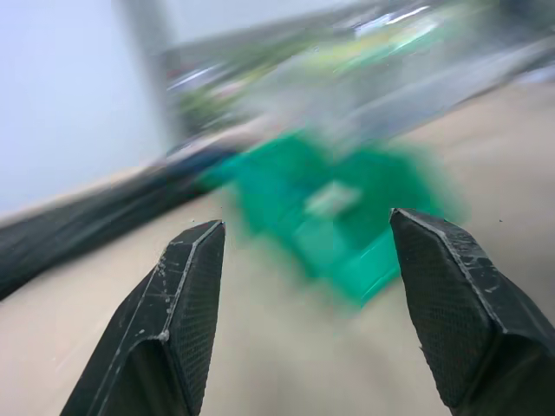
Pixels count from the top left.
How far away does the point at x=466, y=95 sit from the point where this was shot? 0.430 metres
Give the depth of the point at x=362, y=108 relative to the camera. 0.358 metres
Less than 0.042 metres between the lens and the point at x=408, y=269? Nope
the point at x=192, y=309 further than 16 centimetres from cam Nope
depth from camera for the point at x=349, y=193 0.287 metres
